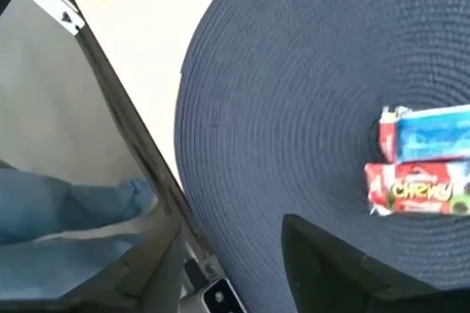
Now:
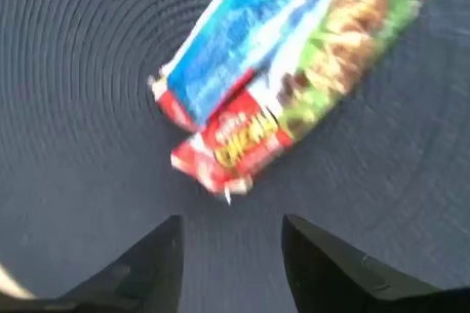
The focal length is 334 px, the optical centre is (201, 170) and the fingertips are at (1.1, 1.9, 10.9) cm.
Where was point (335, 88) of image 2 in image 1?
out of view
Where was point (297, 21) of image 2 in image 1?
out of view
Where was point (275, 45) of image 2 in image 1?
out of view
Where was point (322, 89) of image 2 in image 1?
out of view
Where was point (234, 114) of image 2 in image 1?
[429, 174]
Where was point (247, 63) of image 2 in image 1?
[465, 151]
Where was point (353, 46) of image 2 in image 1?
out of view
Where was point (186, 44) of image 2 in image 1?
[437, 111]
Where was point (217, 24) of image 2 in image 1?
out of view
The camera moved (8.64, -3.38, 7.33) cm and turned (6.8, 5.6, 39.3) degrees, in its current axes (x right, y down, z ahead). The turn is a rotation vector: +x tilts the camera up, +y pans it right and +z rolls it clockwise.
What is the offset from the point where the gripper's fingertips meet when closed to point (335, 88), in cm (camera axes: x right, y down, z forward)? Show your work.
Same point in image 1: out of view, so can't triangulate
Depth ~ 14.1 cm
Right of the camera = (x - centre x) * depth / focal length = (335 - 201) * 14.1 / 334 = 5.7 cm
Down from the camera = (y - centre y) * depth / focal length = (88 - 170) * 14.1 / 334 = -3.5 cm
Offset = (right, down, depth) - fingertips = (5.7, -3.5, 14.1) - (1.1, 1.9, 10.9) = (4.6, -5.4, 3.2) cm
Between the fingers? no
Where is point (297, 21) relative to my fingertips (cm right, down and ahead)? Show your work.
Same point in image 1: out of view, so can't triangulate
Depth ~ 13.4 cm
Right of the camera = (x - centre x) * depth / focal length = (297 - 201) * 13.4 / 334 = 3.9 cm
Down from the camera = (y - centre y) * depth / focal length = (21 - 170) * 13.4 / 334 = -6.0 cm
Offset = (right, down, depth) - fingertips = (3.9, -6.0, 13.4) - (1.1, 1.9, 10.9) = (2.8, -7.9, 2.5) cm
Between the fingers? no
